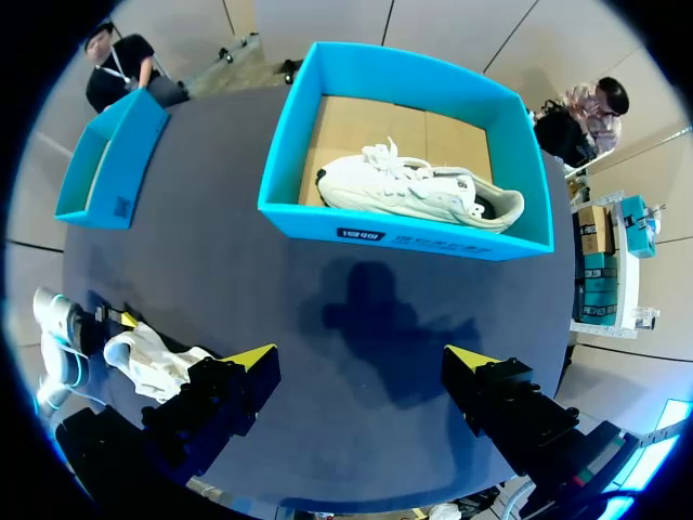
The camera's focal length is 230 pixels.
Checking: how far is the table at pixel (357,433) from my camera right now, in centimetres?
roughly 32.6 centimeters

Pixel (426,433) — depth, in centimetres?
roughly 33.7 centimeters

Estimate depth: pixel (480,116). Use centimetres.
roughly 34.9 centimeters

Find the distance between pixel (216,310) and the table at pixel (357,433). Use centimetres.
roughly 32.4 centimeters

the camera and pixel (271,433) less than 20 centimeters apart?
no

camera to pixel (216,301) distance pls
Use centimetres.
roughly 31.8 centimeters

